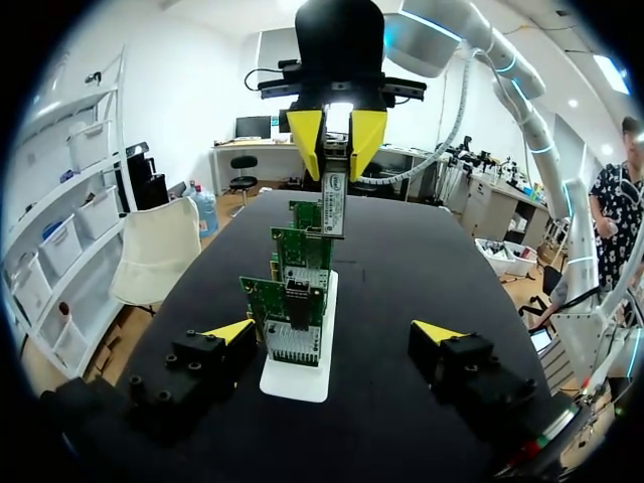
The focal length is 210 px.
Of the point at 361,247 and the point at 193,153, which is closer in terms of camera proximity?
the point at 361,247

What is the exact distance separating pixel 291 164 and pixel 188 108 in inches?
67.95

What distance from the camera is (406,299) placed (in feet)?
1.122

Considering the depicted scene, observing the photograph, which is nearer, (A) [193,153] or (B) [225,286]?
(B) [225,286]

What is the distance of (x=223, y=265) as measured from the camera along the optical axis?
0.379 meters

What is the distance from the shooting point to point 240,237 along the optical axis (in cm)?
46.4

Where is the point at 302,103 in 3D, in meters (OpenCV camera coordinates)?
(-0.020, -0.095, 0.117)

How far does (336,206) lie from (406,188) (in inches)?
109.37

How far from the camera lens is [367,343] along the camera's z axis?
0.880 feet

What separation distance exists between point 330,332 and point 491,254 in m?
1.909

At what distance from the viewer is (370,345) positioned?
0.266 meters

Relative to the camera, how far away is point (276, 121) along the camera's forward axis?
2.686 m

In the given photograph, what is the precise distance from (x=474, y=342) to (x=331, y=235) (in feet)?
0.306

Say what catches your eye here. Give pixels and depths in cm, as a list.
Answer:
- white rack (297, 380): 21.2 cm
- optical module (334, 206): 11.7 cm

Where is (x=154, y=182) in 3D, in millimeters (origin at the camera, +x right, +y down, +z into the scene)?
(-1321, -474, 1110)

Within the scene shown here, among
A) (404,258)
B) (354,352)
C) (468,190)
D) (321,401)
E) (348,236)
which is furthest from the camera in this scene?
(468,190)

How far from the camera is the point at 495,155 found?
2.287 meters

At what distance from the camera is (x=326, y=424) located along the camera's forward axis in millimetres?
171
